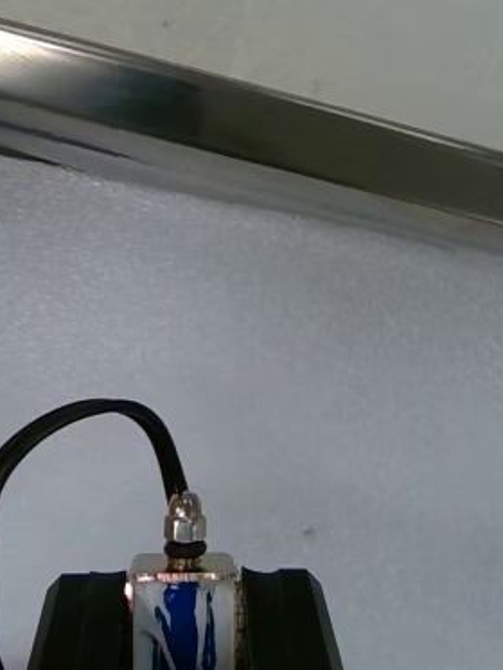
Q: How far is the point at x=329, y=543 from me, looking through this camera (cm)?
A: I'd estimate 16.7 centimetres.
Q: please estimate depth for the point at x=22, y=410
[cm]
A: Around 14.6 centimetres.
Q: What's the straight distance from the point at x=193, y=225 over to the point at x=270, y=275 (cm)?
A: roughly 1.9 centimetres
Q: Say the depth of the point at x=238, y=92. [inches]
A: It's about 4.3 inches away.
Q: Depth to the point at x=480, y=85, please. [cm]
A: 14.7 centimetres or so.
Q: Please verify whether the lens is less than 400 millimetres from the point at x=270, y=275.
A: Yes.
